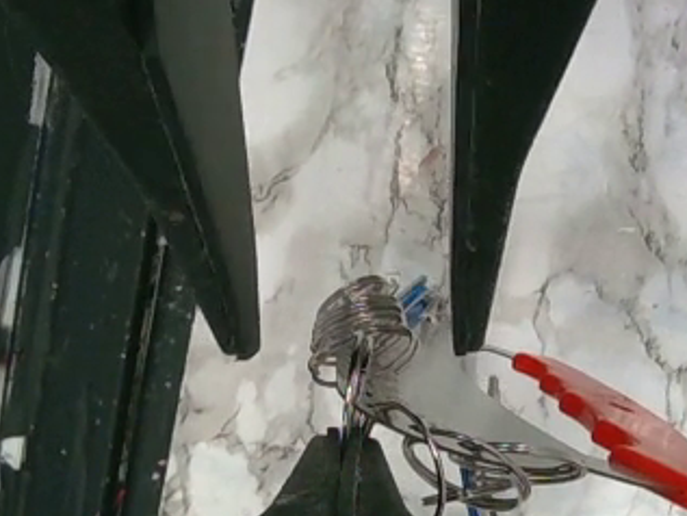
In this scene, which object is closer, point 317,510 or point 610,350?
point 317,510

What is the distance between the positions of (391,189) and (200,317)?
102 millimetres

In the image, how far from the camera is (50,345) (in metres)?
0.404

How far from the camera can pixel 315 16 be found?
0.368 m

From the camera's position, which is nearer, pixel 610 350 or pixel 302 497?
pixel 302 497

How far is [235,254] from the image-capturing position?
0.135m

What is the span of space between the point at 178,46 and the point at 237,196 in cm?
3.2

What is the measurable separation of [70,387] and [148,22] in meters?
0.330

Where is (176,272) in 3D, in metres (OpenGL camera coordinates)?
(-0.075, -0.007, -0.392)

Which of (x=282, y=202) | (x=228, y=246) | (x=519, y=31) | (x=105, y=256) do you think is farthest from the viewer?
(x=105, y=256)

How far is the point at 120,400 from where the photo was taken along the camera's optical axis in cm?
39.5

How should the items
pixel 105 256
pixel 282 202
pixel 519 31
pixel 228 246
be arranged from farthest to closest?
pixel 105 256 → pixel 282 202 → pixel 228 246 → pixel 519 31

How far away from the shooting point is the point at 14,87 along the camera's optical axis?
411 mm

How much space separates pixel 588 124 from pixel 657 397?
10.9cm

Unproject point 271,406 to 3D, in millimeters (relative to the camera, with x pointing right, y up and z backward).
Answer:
(-31, -65, -368)

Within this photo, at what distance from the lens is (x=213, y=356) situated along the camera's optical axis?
37.8 centimetres

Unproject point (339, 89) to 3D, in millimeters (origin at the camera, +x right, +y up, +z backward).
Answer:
(-1, 69, -363)

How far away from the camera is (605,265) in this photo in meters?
0.327

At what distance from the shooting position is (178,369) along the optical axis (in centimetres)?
38.7

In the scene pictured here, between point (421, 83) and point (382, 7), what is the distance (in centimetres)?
3.6

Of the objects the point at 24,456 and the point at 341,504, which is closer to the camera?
the point at 341,504

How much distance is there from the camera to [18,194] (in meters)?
0.409
